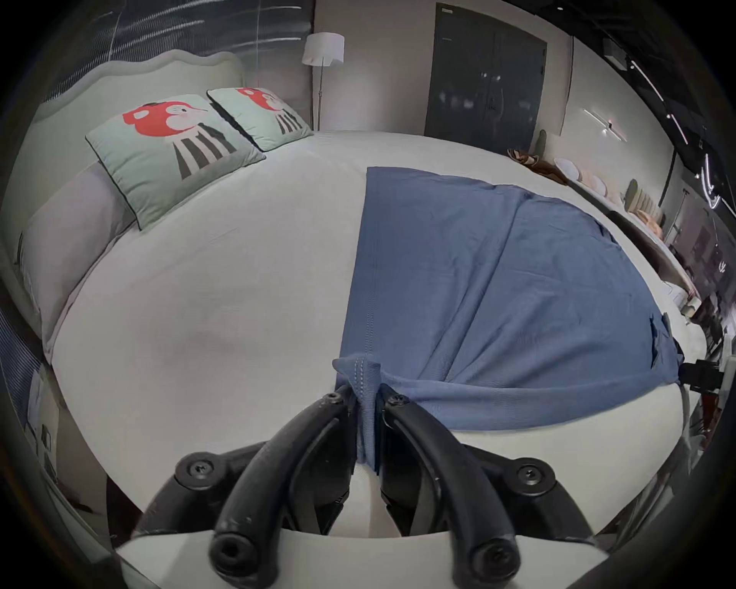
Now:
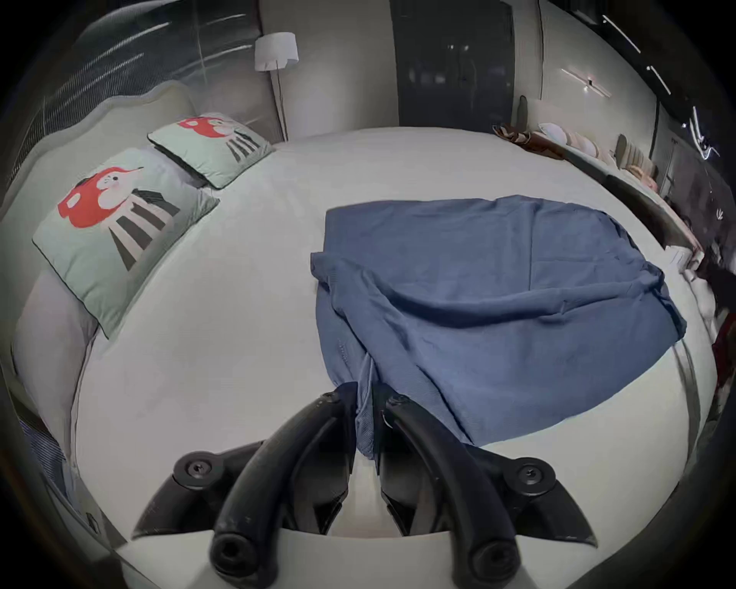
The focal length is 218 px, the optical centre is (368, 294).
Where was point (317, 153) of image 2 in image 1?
[353, 141]
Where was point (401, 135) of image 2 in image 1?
[425, 140]
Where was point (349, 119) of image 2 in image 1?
[379, 124]
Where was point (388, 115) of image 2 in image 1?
[415, 127]
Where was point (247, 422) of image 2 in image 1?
[296, 255]
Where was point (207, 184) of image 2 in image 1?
[254, 144]
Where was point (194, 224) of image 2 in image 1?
[244, 167]
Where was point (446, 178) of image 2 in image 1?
[459, 169]
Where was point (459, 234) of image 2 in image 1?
[464, 192]
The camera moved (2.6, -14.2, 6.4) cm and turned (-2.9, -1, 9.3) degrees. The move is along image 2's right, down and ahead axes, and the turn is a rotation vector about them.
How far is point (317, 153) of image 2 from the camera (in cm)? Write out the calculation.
Same point in image 1: (353, 141)
Lens distortion: too large to triangulate
Depth ≈ 60.8 cm
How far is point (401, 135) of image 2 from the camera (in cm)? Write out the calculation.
Same point in image 1: (425, 140)
Lens distortion: too large to triangulate
Depth ≈ 71.6 cm
